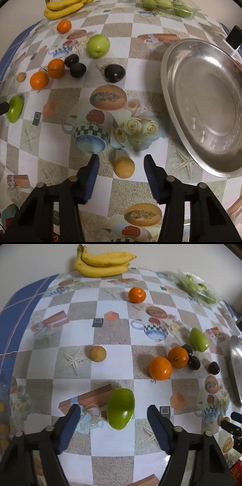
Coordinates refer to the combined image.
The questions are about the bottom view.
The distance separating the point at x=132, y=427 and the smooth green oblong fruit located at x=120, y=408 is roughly 0.048 m.
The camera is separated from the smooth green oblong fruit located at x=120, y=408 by 0.130 m.
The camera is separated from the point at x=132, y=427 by 0.152 m.
